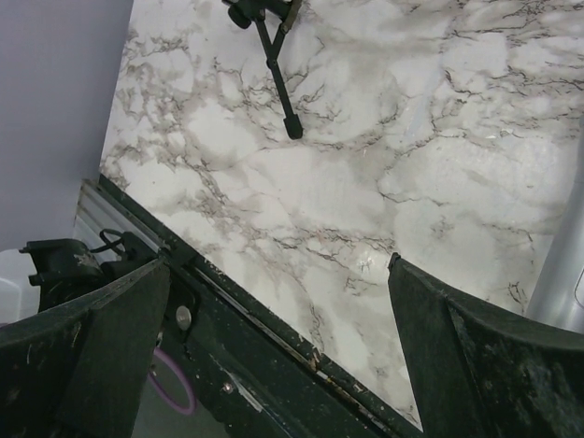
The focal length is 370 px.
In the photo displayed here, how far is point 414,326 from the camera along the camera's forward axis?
12.0 centimetres

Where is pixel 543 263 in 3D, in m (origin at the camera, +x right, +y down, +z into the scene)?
(0.152, 0.027, 0.219)

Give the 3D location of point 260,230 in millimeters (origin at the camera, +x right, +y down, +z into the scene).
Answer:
(-32, 11, 375)

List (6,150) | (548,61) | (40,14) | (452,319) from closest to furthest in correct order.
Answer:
(452,319), (548,61), (40,14), (6,150)

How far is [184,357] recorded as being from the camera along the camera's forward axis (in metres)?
0.448

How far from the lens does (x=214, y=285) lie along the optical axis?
16.77 inches

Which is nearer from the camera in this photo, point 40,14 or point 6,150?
point 40,14

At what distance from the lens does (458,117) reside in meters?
0.254

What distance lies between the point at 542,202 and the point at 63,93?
2.168ft

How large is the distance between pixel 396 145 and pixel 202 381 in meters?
0.339

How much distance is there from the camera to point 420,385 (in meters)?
0.114

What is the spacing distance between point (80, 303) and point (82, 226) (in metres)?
0.647

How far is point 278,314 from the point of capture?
35.6cm

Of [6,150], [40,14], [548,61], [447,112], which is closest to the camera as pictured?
[548,61]

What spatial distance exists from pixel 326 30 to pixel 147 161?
0.319 metres

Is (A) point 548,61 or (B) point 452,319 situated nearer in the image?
(B) point 452,319

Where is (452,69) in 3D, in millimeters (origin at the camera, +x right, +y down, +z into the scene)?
(114, -106, 257)

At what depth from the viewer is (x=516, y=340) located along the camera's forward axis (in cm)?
6.8

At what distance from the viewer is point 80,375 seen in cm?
8.7

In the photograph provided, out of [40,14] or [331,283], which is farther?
[40,14]

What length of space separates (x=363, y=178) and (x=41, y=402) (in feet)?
0.857

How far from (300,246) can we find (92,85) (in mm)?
498

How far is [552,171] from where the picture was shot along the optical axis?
0.715 ft
